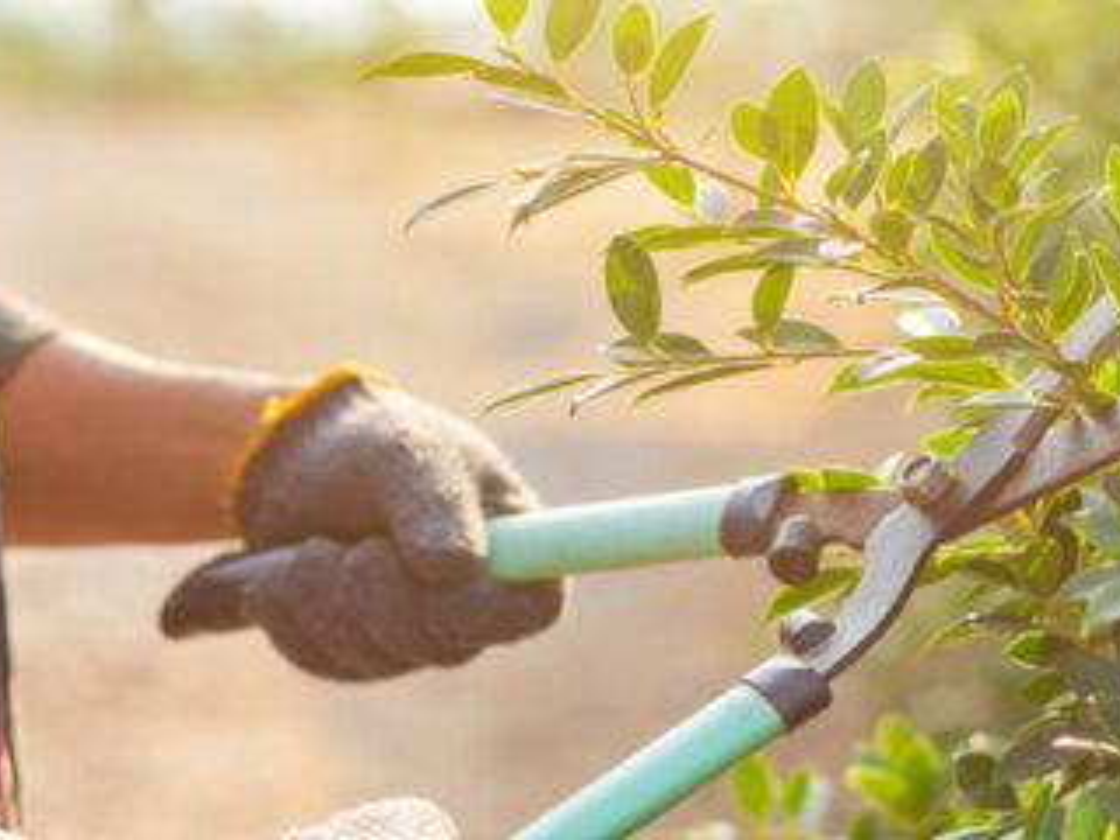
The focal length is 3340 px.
Which has the larger depth value, the gray gardening glove located at (379, 533) or the metal blade located at (1100, 442)? gray gardening glove
Can I get the width of the gray gardening glove located at (379, 533), in m? Digits only. 0.115
